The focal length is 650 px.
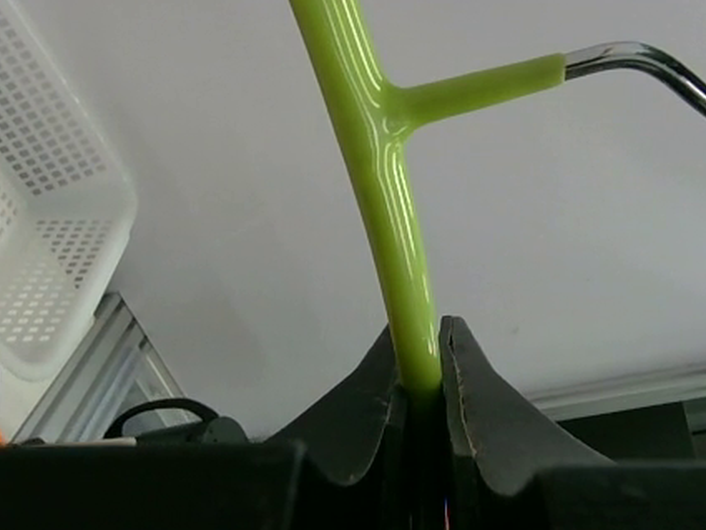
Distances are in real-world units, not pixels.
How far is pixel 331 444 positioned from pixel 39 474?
0.145 feet

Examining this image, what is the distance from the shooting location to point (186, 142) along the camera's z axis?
68.9 centimetres

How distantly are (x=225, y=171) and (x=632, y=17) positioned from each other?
1.424 feet

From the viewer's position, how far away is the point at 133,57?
64.4cm

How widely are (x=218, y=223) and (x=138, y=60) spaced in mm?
190

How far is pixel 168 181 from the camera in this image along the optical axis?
721mm

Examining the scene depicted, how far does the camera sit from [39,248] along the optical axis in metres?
0.672

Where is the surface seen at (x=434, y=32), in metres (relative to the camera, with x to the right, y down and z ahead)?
(0.076, -0.217, 0.593)

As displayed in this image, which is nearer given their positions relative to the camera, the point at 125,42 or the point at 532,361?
the point at 125,42

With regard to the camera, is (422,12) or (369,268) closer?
(422,12)

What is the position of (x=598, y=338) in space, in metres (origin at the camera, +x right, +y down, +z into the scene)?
(0.305, 0.091, 0.781)

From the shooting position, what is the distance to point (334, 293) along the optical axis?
782 millimetres

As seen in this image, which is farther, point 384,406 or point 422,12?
point 422,12

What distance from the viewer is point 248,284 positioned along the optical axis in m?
0.791

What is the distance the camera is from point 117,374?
0.795m

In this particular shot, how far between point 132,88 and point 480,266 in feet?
1.358

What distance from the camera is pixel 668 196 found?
25.94 inches
